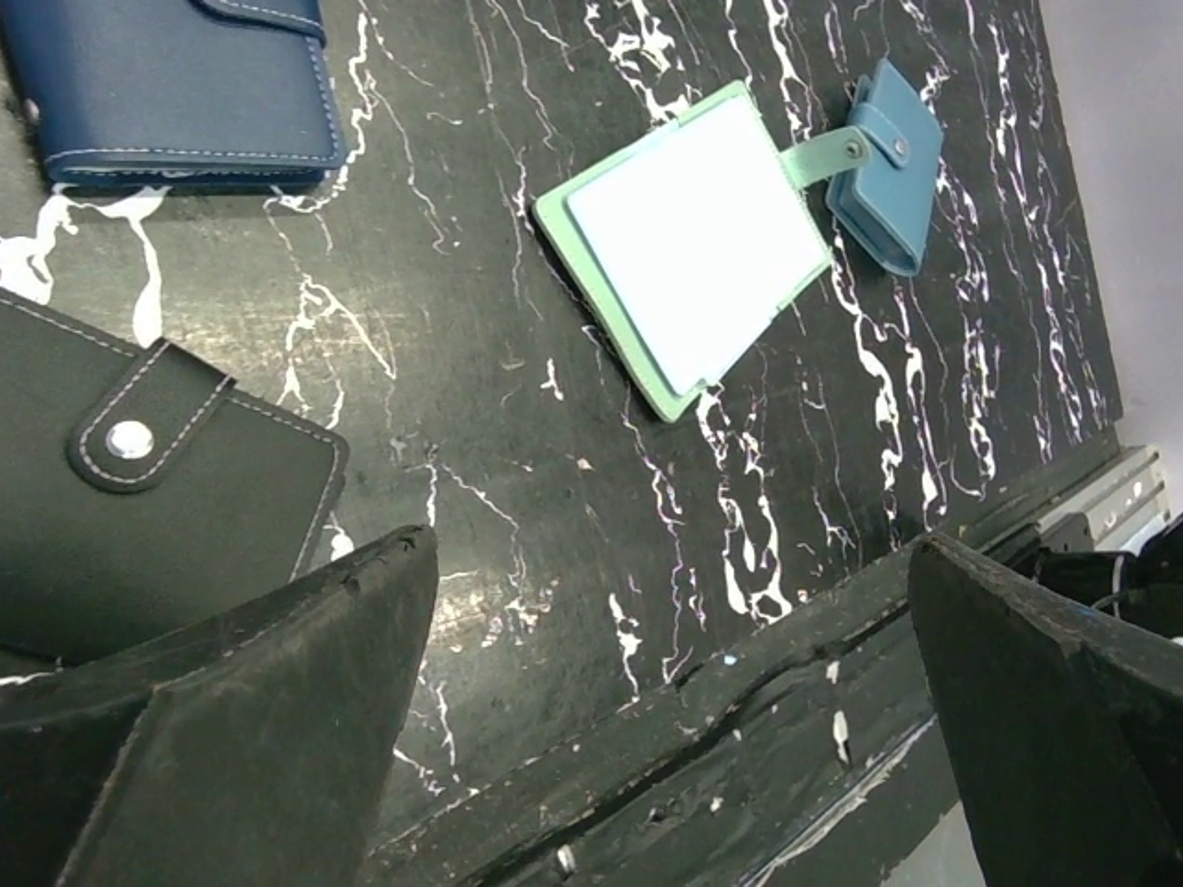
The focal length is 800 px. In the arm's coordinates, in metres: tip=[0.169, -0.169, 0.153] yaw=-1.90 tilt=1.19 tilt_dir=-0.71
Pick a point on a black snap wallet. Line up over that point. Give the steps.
Black snap wallet: pixel (98, 481)
Going straight down, the gripper lands at: (367, 560)
Error right in the image ≈ -0.075 m
Error up in the image ≈ 0.017 m
Image right, in the arm's axes = (cos(yaw), sin(yaw)) = (cos(-1.90), sin(-1.90)) = (-0.323, -0.946)
Image up, in the arm's axes = (-sin(yaw), cos(yaw)) = (0.946, -0.323)
Move = error right × image right + error up × image up = -0.075 × (-0.323, -0.946) + 0.017 × (0.946, -0.323) = (0.040, 0.065) m
Goal = tip + move = (0.169, -0.169) + (0.040, 0.065) = (0.209, -0.104) m
Distance to move = √(0.040² + 0.065²) = 0.076 m
Already lined up (within 0.02 m)? 0.076 ≥ 0.02, so no
